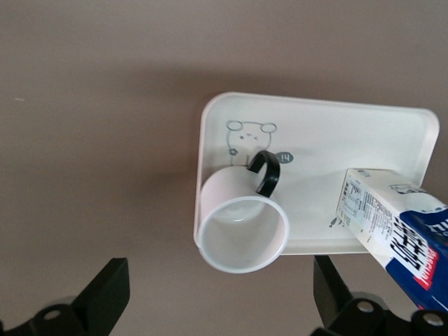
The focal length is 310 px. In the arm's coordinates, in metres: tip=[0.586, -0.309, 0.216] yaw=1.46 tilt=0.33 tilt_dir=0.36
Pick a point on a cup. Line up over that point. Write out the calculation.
Cup: pixel (243, 231)
Where the gripper would land: (204, 134)
Gap right in the picture: about 0.041 m
Gap up in the picture: about -0.138 m
Picture right, in the arm's axes = (cos(yaw), sin(yaw)) = (cos(1.46), sin(1.46)) = (0.111, 0.994)
Picture up, in the arm's axes = (-sin(yaw), cos(yaw)) = (-0.994, 0.111)
Move = gap right * picture right + gap up * picture up = 0.041 * (0.111, 0.994) + (-0.138) * (-0.994, 0.111) = (0.142, 0.025) m
Goal = tip + move = (0.586, -0.309) + (0.142, 0.025) = (0.728, -0.284) m
Length of the move = sqrt(0.142^2 + 0.025^2) = 0.144 m
Lined up to begin with (within 0.02 m)? 0.144 >= 0.02, so no
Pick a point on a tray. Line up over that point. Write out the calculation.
Tray: pixel (318, 139)
Where the gripper would land: (204, 134)
Gap right in the picture: about 0.139 m
Gap up in the picture: about -0.023 m
Picture right, in the arm's axes = (cos(yaw), sin(yaw)) = (cos(1.46), sin(1.46)) = (0.111, 0.994)
Picture up, in the arm's axes = (-sin(yaw), cos(yaw)) = (-0.994, 0.111)
Move = gap right * picture right + gap up * picture up = 0.139 * (0.111, 0.994) + (-0.023) * (-0.994, 0.111) = (0.038, 0.136) m
Goal = tip + move = (0.586, -0.309) + (0.038, 0.136) = (0.624, -0.173) m
Length of the move = sqrt(0.038^2 + 0.136^2) = 0.141 m
Lined up to begin with (within 0.02 m)? 0.141 >= 0.02, so no
